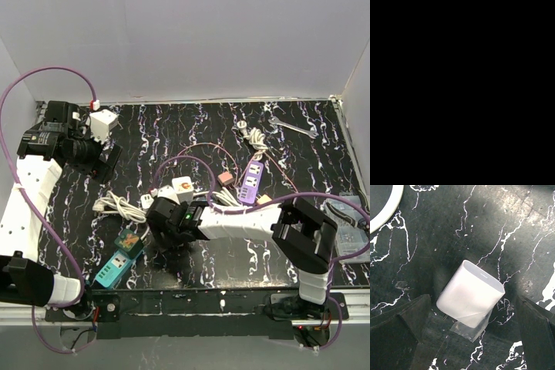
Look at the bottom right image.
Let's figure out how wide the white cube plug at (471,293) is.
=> About 41mm
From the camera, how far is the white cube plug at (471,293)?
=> About 132mm
